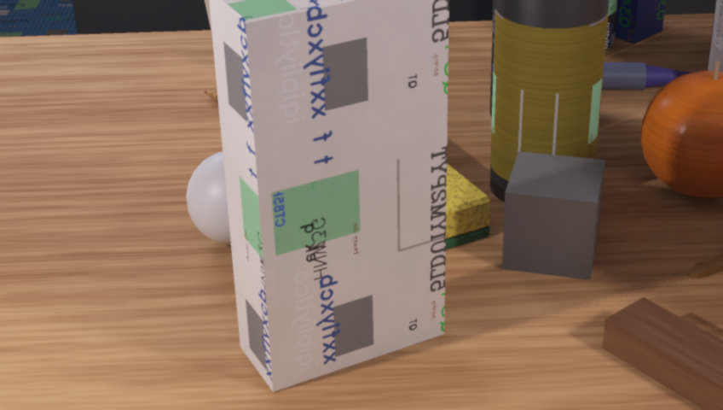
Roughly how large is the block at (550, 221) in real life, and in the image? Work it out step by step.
Actual size: about 6.3 cm
Edges: (545, 274), (557, 155)
Size in pixels = sqrt((557 - 545)^2 + (274 - 155)^2) = 120 px
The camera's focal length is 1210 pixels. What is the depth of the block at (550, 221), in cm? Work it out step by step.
Depth = focal length * actual size / size in pixels = 1210 * 6.3 / 120 = 63.5 cm
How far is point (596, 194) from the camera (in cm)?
60.2
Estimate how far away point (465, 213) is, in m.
0.640
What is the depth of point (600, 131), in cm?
76.2
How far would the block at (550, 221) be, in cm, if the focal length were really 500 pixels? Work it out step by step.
Depth = focal length * actual size / size in pixels = 500 * 6.3 / 120 = 26.2 cm
